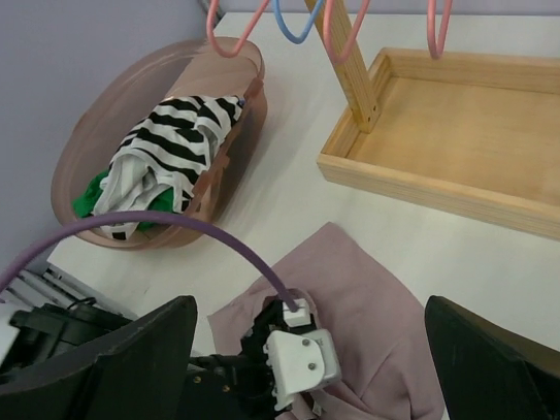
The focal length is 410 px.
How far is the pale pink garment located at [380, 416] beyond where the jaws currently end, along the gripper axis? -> about 5.9 cm
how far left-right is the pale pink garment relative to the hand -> right: 7.1 cm
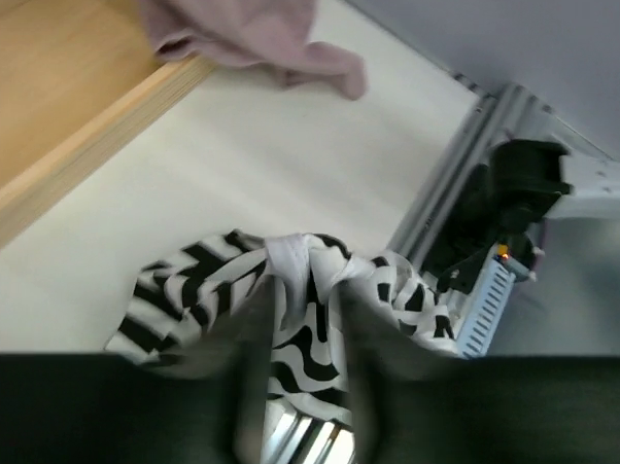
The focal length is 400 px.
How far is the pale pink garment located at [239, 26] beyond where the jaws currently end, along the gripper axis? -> about 40.2 cm
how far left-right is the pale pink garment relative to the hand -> left: 8.9 cm
